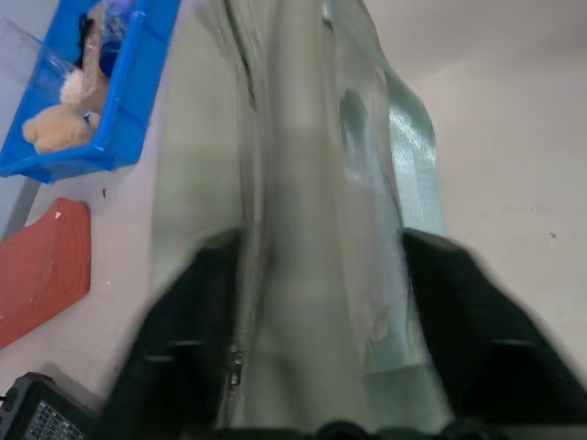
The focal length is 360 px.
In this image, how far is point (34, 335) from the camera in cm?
42.7

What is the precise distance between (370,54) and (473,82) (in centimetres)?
11.2

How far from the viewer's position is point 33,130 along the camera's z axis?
1.445 ft

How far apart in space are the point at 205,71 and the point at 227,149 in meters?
0.036

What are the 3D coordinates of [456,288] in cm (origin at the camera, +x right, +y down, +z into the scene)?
(3.3, 1.4, 7.3)

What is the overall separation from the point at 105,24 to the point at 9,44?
0.379ft

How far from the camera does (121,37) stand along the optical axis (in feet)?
1.506

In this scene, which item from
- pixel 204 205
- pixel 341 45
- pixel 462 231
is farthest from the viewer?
pixel 462 231

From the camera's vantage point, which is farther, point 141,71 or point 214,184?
point 141,71

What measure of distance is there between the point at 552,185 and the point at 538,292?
2.42 inches

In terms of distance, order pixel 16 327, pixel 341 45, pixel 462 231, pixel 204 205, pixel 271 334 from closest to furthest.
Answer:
pixel 271 334, pixel 204 205, pixel 341 45, pixel 462 231, pixel 16 327

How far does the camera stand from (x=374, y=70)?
16.9cm

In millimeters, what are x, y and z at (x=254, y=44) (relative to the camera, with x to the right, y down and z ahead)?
(-15, -68, 137)

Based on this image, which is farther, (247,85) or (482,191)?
(482,191)

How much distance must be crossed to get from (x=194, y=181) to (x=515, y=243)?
178mm

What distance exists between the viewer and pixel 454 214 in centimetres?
22.4

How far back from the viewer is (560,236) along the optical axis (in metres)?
0.193

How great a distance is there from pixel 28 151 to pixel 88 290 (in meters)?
0.258

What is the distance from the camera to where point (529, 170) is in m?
0.210

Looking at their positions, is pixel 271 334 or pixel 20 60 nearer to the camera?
pixel 271 334

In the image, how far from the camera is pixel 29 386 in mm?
346

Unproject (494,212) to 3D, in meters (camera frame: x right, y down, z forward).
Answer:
(0.119, -0.006, 0.213)

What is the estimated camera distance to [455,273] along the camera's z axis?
0.255ft
